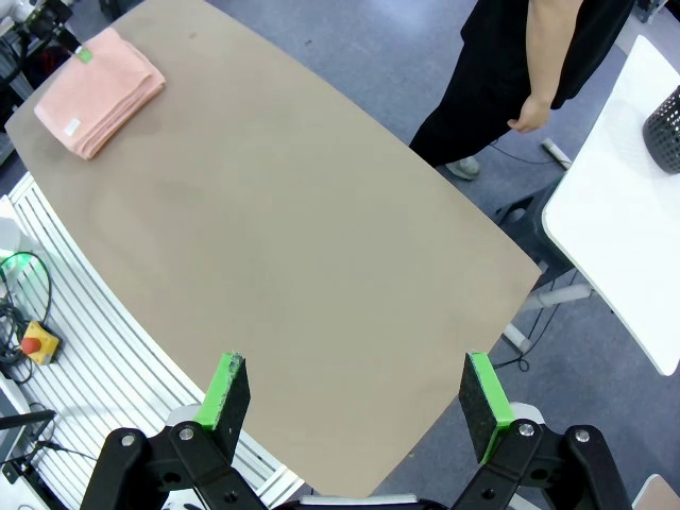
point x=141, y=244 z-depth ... 64.7 centimetres
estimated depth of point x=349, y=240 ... 68.9 centimetres
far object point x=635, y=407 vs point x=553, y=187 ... Point x=635, y=407
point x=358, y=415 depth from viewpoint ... 62.5 centimetres
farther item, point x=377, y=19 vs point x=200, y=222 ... Point x=377, y=19
